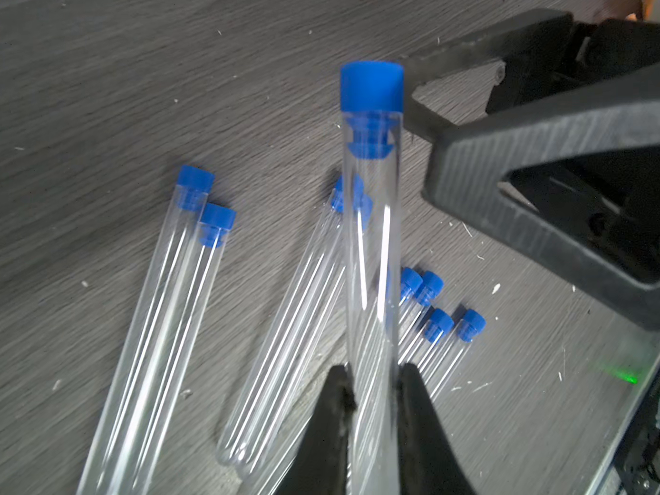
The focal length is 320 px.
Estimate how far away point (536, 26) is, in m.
0.11
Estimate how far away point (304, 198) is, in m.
0.20
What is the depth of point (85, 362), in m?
0.15
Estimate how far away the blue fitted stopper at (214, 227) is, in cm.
16.0
